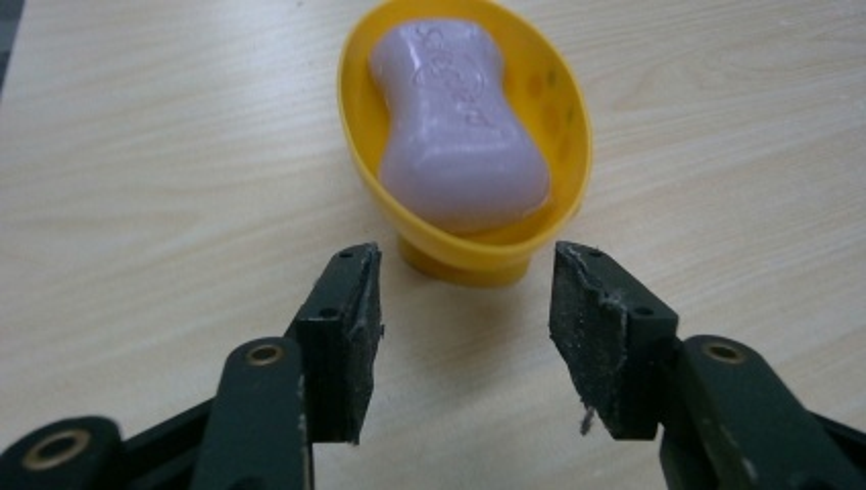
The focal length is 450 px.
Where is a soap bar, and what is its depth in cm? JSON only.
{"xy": [464, 172], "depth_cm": 12.4}
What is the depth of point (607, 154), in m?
0.207
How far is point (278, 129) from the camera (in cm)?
21.0
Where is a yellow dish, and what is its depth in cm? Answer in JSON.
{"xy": [483, 260], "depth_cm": 12.8}
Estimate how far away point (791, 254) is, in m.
0.177
